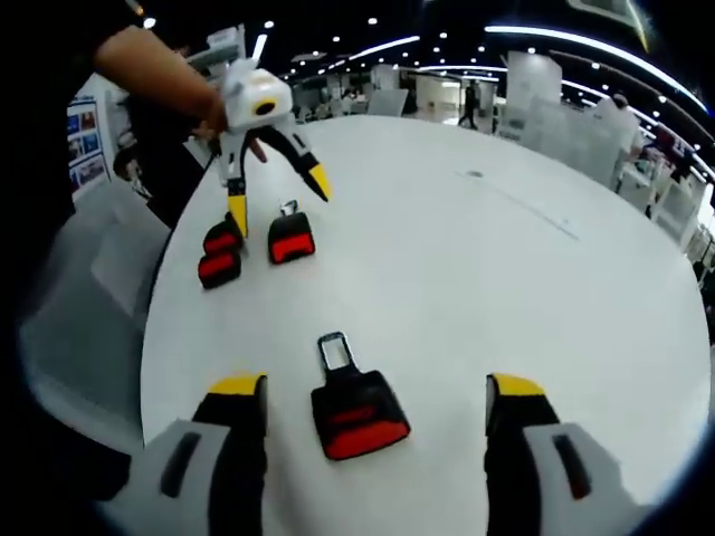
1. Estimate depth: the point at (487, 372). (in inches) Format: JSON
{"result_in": 5.8}
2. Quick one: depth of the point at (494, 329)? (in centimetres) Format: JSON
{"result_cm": 17.3}
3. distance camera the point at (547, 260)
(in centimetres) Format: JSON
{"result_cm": 22.9}
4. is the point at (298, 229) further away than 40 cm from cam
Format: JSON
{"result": false}
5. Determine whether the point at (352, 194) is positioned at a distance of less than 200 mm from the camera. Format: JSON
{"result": false}
